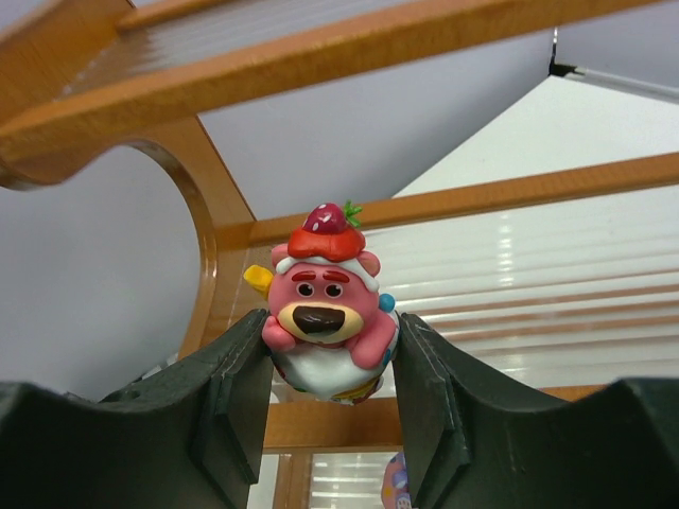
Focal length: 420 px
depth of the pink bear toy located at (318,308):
10.5 cm
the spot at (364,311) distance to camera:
10.8 cm
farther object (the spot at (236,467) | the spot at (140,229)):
The spot at (140,229)
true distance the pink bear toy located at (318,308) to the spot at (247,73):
5.8 cm
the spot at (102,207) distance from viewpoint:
35.1 cm
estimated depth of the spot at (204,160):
22.5 cm
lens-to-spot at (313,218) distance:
10.4 cm
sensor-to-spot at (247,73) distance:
9.6 cm
